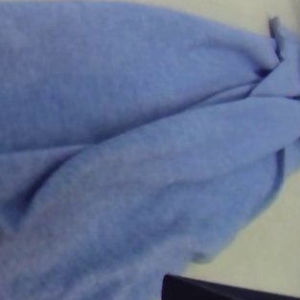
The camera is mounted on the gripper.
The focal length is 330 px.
If I'm looking through this camera, how far away is the point at x=100, y=54? -> 177 mm
Between the point at x=131, y=35 and the point at x=10, y=16, which is further from where the shot was taken? -> the point at x=131, y=35
Please give distance of the point at x=194, y=205 from the point at x=104, y=141. -> 97 mm
how far past the point at x=194, y=205 is the point at x=247, y=137, depth-wise -> 43 mm
How far back from the lens is the point at x=104, y=141? -> 165 mm
Find the distance between the point at x=113, y=101 and the camera. -> 182 mm
Estimate, in the real 3D scene, the distance from the point at x=100, y=54 to the point at x=113, y=101. -> 28 mm
